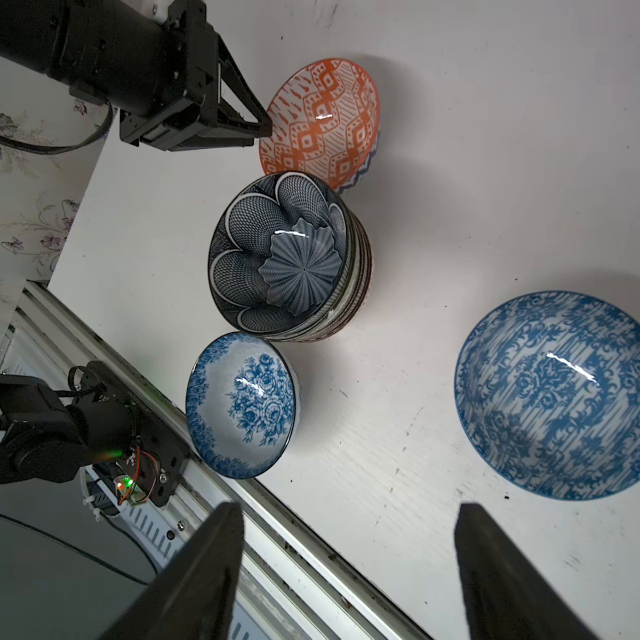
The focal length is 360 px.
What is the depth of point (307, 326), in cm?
23.6
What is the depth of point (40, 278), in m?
0.567
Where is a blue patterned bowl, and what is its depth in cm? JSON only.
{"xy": [564, 390], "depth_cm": 25.6}
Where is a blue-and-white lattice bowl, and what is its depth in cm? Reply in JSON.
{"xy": [244, 388], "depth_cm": 36.1}
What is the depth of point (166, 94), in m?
0.239
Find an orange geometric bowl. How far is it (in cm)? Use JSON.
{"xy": [326, 108], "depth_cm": 34.7}
